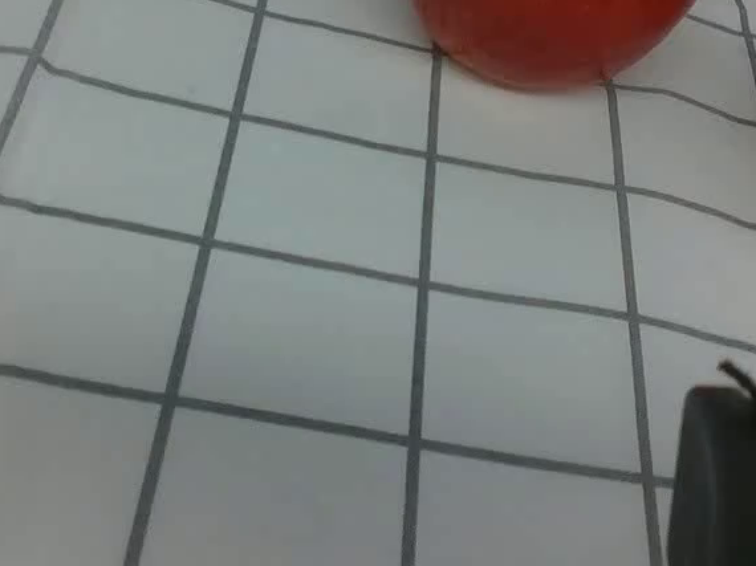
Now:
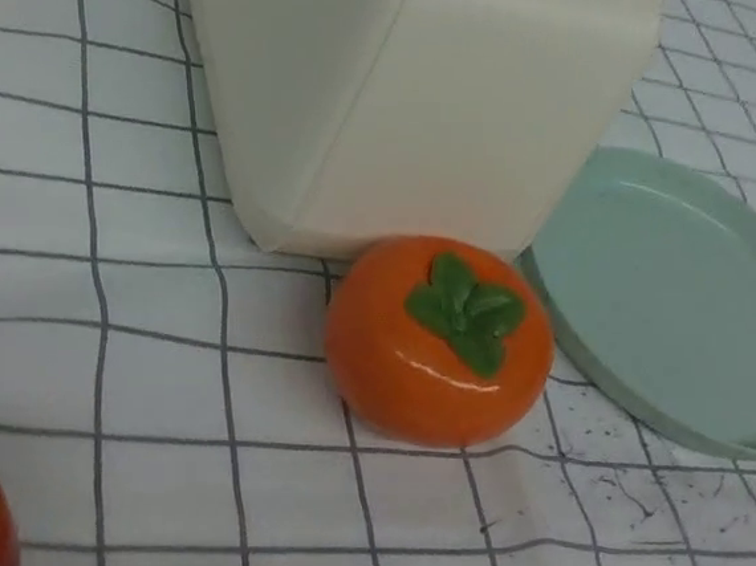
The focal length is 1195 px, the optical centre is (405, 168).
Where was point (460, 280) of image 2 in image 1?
out of view
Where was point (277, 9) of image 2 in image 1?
out of view
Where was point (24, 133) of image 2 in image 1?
out of view
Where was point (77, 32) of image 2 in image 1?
out of view
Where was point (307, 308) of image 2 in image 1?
out of view
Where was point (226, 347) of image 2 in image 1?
out of view
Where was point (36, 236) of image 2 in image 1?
out of view
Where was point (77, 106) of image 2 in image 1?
out of view
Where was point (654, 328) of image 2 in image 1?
out of view
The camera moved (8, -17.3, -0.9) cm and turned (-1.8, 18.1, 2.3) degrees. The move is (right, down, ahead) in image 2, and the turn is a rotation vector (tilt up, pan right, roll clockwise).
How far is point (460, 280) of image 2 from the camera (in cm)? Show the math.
In image 1: out of view, so can't triangulate
Depth ≈ 45.2 cm
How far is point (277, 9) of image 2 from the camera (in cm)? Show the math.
In image 1: out of view, so can't triangulate
Depth ≈ 46.9 cm
